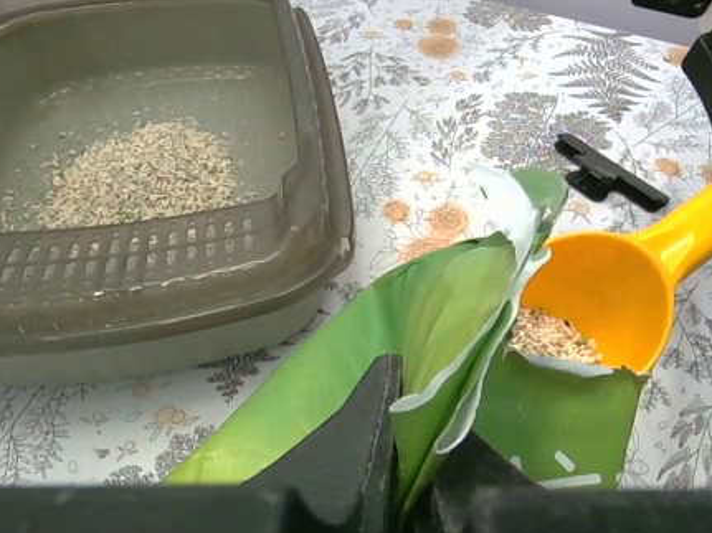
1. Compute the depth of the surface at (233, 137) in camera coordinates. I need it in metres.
Around 0.532 metres
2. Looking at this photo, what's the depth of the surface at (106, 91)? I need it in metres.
Around 0.581 metres
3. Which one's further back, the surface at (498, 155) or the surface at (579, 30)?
The surface at (579, 30)
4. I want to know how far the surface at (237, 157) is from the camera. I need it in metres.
Around 0.515 metres
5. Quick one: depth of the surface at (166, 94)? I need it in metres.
Around 0.577 metres
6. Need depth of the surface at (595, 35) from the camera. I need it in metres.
Around 0.636 metres
